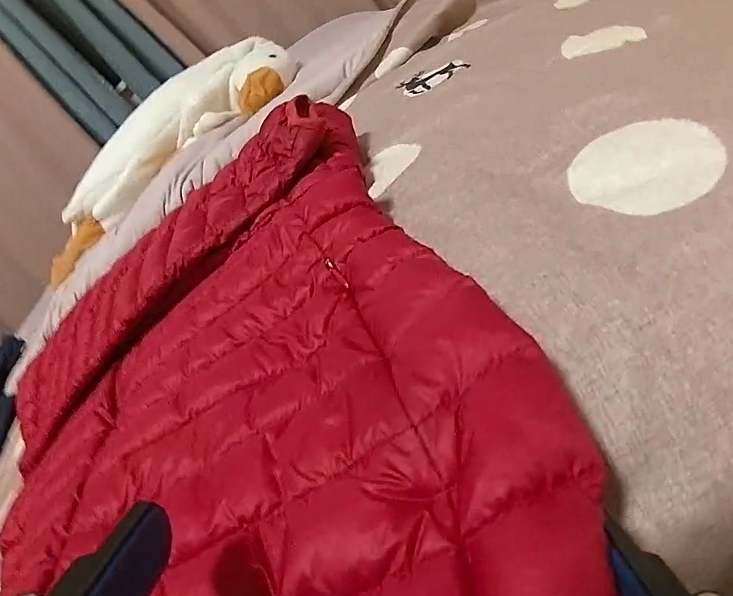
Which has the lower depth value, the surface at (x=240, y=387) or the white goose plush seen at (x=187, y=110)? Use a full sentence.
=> Looking at the surface at (x=240, y=387) and the white goose plush seen at (x=187, y=110), the camera sits closer to the surface at (x=240, y=387).
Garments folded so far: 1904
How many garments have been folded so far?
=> 1904 garments
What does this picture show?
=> It shows a red puffer garment lying on a spotted blanket, with a white plush bird behind it.
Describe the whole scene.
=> A red quilted puffer garment is spread out on a bed covered with a brownish blanket that has white spots. A white plush bird with an orange beak and feet lies beyond it, near some curtains. Dark gripper tips show at the bottom edge of the view.
